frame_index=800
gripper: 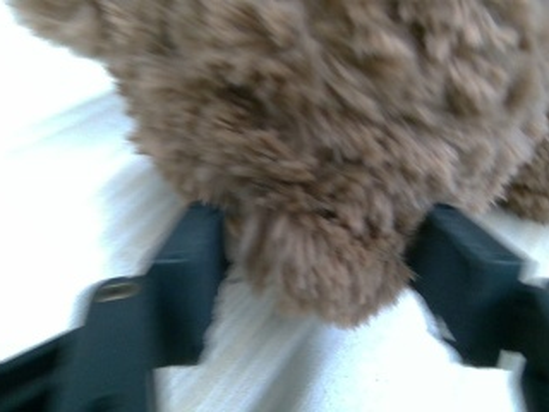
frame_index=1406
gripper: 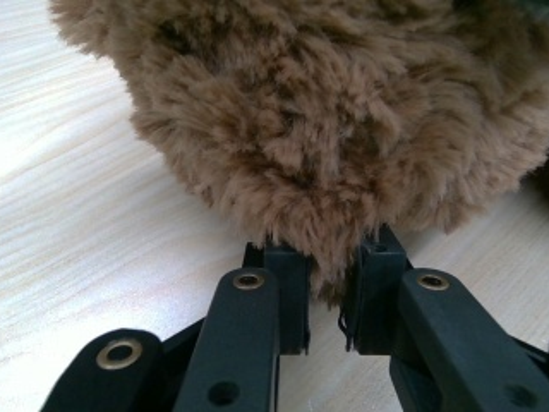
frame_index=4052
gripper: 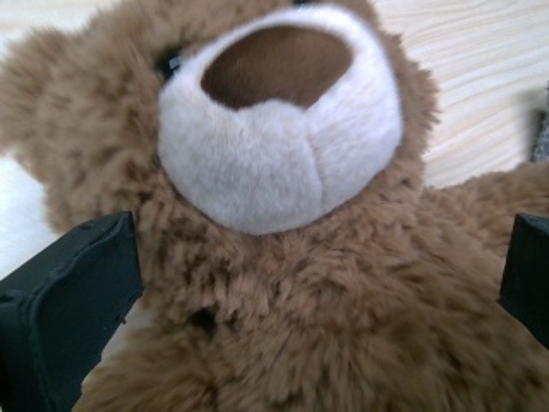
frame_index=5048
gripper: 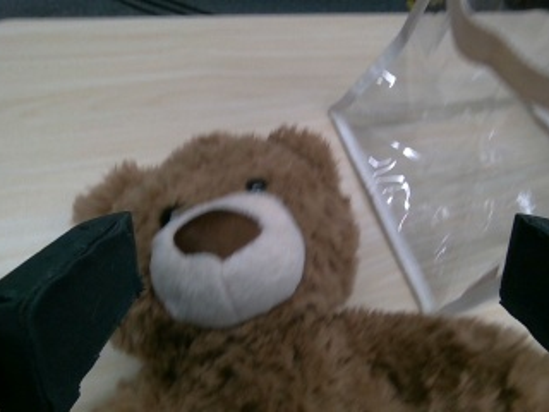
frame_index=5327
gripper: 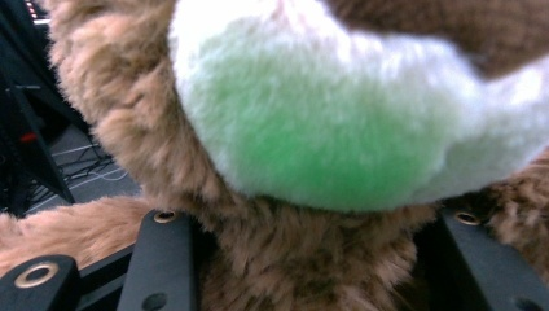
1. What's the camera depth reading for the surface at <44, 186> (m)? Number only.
1.514
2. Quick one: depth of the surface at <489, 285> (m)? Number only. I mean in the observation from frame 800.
0.070
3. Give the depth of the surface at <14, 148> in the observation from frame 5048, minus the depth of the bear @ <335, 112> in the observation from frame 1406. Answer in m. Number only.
0.207
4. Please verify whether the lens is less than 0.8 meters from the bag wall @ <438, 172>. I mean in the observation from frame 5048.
Yes.
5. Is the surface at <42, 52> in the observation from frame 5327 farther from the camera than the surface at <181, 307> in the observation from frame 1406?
Yes.
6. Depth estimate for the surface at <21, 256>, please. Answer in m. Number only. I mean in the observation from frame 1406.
0.142
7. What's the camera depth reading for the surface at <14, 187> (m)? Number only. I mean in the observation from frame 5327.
1.506
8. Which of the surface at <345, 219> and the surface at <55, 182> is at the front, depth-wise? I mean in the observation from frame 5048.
surface at <345, 219>
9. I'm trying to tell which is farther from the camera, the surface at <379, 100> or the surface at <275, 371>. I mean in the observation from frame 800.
surface at <275, 371>
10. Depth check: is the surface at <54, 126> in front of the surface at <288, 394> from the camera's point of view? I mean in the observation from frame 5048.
No.
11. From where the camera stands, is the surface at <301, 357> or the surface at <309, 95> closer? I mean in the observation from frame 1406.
surface at <309, 95>
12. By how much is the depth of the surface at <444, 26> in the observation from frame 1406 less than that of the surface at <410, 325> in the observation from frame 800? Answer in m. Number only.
0.076
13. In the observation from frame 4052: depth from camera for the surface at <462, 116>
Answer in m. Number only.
0.255
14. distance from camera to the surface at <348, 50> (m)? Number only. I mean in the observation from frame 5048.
0.404
